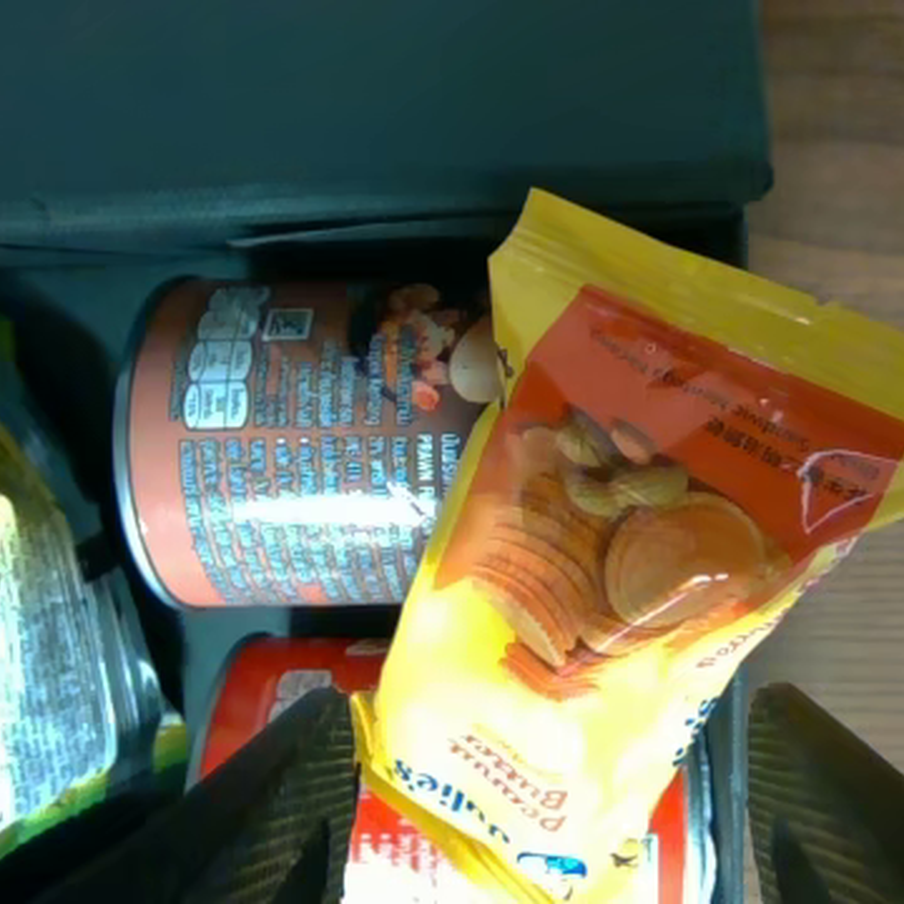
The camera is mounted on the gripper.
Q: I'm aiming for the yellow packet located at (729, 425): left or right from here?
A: right
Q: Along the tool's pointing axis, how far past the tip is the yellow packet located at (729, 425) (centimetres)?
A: 2.2
